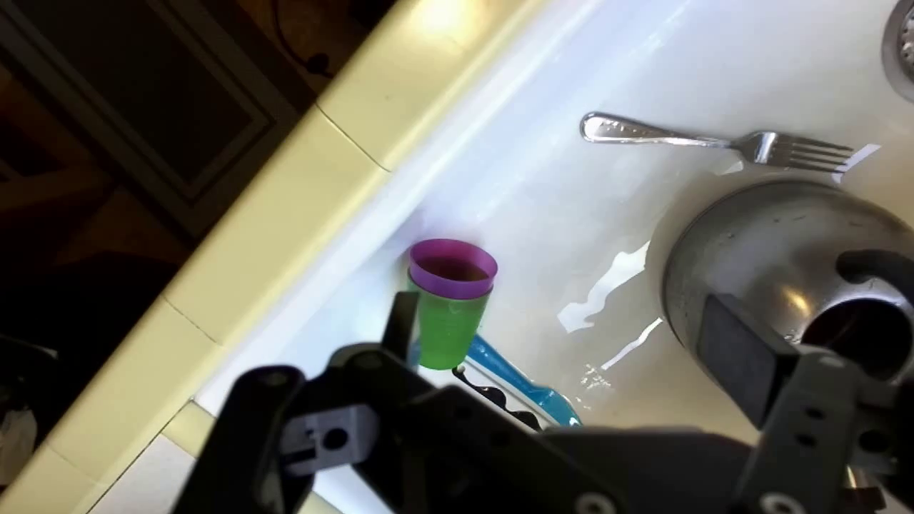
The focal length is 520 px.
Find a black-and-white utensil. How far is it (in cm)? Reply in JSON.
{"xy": [497, 394], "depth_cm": 53.3}
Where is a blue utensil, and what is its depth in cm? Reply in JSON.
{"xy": [528, 385], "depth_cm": 52.9}
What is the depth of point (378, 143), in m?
0.290
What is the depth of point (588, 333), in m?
0.508
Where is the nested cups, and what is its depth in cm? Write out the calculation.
Pixel: (451, 314)
Endpoints: (452, 239), (452, 368)
Size in pixels = 368 - 239 = 129 px
Physical size ≈ 11.6 cm
Distance from the camera = focal length · physical size / size in pixels = 520 · 11.6 / 129 = 46.8 cm
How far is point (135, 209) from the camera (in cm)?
133.5
